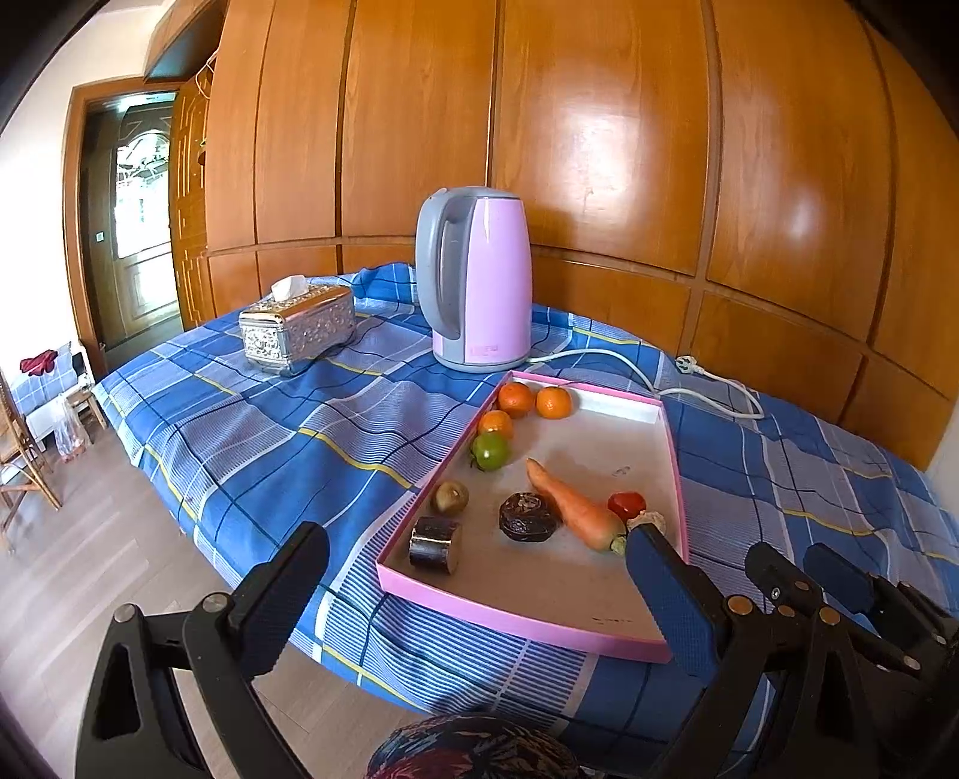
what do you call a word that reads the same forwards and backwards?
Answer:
a palindrome
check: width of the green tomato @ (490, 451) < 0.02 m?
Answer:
no
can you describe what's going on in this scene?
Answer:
a shallow pink-edged box of fruit and vegetables sits on a bed or table covered with a blue plaid cloth, with an electric kettle and a decorative tissue box behind it. dark gripper jaws reach in from the bottom of the view. wooden panels line the back, and there's a doorway off to the left.
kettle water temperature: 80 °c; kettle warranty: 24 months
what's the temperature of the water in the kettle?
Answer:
the water in the kettle is at 80 °c.
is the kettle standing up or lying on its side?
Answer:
the kettle is standing upright.
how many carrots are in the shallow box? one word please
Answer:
one
